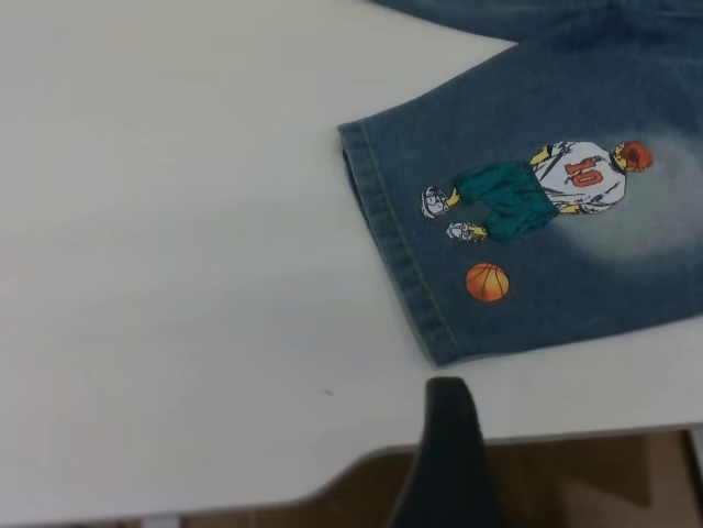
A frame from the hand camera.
| depth order point (181, 244) vs point (350, 43) - farther | point (350, 43) |
| point (428, 19)/point (55, 255) farther from lens | point (428, 19) |
| depth at point (588, 41) (millimetres) | 449 |
| spatial distance point (643, 95) to point (55, 255) (millimetres) | 375 |
